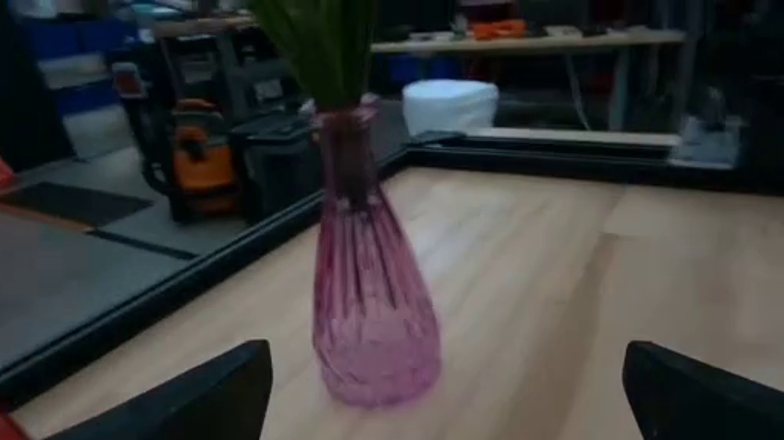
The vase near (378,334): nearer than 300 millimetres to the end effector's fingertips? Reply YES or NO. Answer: YES.
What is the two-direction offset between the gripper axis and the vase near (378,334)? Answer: 26 millimetres left; 51 millimetres down.
